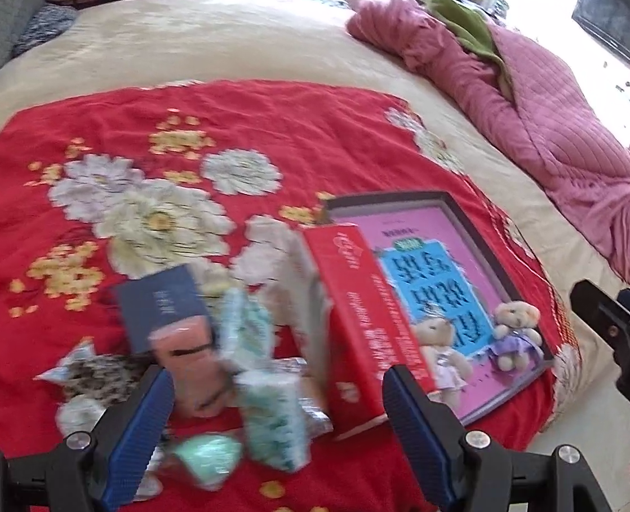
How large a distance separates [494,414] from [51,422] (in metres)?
0.453

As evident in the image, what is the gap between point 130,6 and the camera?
104.8cm

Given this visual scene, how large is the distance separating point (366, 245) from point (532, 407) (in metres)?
0.305

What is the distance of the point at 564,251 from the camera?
0.573 metres

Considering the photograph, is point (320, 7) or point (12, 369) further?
point (320, 7)

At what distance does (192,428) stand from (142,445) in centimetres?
21.5

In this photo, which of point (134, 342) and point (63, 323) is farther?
point (63, 323)

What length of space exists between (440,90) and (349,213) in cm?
75.4

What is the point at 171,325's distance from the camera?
0.255m

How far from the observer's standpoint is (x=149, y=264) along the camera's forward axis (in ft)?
1.143

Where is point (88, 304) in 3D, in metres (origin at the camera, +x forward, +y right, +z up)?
(0.299, -0.232, -0.047)

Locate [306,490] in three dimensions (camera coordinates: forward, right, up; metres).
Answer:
(0.246, -0.003, -0.198)

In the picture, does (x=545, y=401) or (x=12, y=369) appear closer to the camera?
(x=12, y=369)

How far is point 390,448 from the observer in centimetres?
28.5

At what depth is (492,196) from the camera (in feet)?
1.996

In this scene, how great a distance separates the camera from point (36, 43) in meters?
0.733

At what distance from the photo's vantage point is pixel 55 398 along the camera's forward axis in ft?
0.752

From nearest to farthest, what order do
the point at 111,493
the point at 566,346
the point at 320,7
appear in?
the point at 111,493 → the point at 566,346 → the point at 320,7

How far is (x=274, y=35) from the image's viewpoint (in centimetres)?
93.6

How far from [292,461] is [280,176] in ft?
1.228

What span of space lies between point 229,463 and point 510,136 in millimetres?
914

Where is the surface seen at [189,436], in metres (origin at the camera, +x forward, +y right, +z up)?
(0.252, -0.105, -0.153)

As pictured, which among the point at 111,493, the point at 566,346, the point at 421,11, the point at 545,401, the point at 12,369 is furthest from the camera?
the point at 421,11
